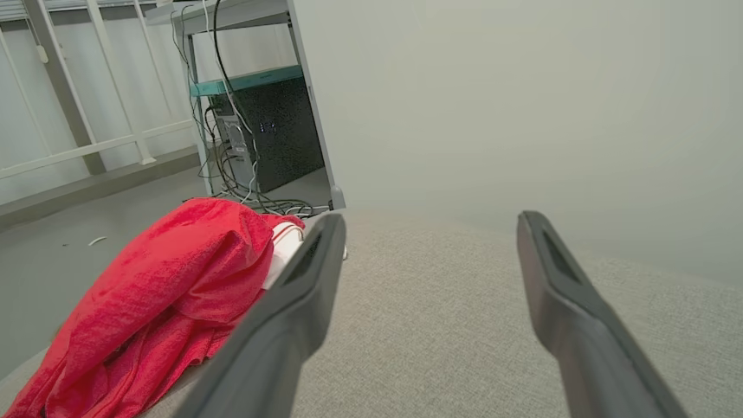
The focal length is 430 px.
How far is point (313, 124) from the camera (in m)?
1.776
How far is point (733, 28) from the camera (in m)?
0.500
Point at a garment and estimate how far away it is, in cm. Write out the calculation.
Pixel: (158, 312)
Endpoints: (94, 284), (189, 365)
Size in the image = sqrt((189 - 94)**2 + (365 - 284)**2) = 125 px
True size ~ 9.7 cm
Depth = focal length * true size / size in the image = 430 * 9.7 / 125 = 33.4 cm
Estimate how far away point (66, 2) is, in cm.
186.7
